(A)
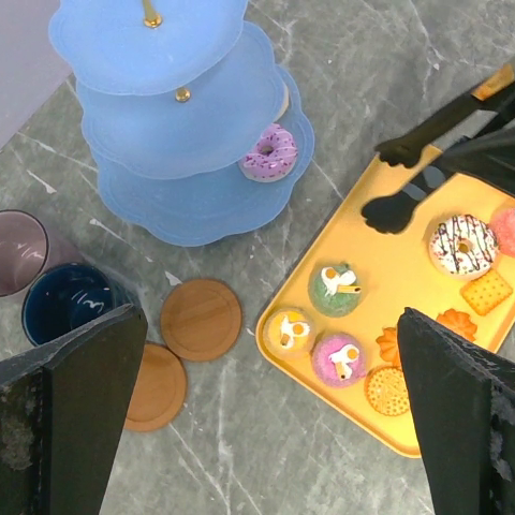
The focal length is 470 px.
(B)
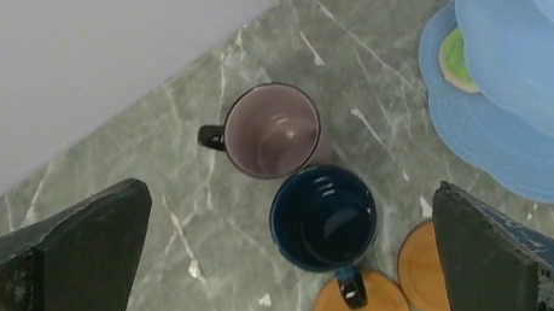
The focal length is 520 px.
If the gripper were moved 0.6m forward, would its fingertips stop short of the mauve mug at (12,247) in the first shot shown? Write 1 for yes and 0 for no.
0
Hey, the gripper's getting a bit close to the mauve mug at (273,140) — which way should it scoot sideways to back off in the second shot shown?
Right
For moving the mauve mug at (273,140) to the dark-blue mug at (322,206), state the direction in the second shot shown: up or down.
Down
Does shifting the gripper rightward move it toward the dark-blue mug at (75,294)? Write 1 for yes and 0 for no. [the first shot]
0
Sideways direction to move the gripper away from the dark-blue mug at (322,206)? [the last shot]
Left
